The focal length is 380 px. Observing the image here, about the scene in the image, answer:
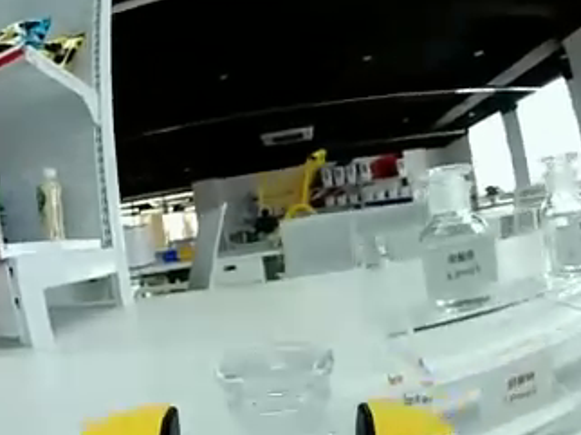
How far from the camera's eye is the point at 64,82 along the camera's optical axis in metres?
0.664

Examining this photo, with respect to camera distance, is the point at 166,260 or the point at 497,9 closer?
the point at 166,260

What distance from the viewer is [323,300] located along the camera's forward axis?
2.086 ft

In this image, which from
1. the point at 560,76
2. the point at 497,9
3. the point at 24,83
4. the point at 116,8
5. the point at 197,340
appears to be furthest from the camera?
the point at 560,76

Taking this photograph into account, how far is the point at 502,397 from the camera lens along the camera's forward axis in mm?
151

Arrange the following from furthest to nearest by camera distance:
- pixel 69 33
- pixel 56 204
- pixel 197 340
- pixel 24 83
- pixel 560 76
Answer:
1. pixel 560 76
2. pixel 69 33
3. pixel 56 204
4. pixel 24 83
5. pixel 197 340

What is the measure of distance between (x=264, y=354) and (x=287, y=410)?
0.023 meters

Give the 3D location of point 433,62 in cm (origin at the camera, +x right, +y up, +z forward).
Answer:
(178.1, 189.0, 417.9)

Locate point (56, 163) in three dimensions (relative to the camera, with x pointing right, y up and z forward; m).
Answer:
(-0.561, 0.133, 0.791)

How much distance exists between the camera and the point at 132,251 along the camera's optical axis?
2341 millimetres

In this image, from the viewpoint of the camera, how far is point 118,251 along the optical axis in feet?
2.715

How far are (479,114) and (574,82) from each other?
72.66 inches

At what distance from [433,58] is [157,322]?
4.504 metres

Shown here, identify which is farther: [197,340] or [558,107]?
[558,107]

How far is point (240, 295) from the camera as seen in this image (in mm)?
814

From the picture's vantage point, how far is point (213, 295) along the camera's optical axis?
86.7cm

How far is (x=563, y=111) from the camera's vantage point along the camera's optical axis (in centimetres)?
398.0

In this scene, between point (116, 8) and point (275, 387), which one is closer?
point (275, 387)

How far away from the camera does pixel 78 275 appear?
2.137 feet

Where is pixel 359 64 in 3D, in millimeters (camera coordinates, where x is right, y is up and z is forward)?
(824, 1773, 4135)

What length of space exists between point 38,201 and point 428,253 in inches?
32.34

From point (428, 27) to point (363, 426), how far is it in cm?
415.9

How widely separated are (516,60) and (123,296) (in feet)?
17.106
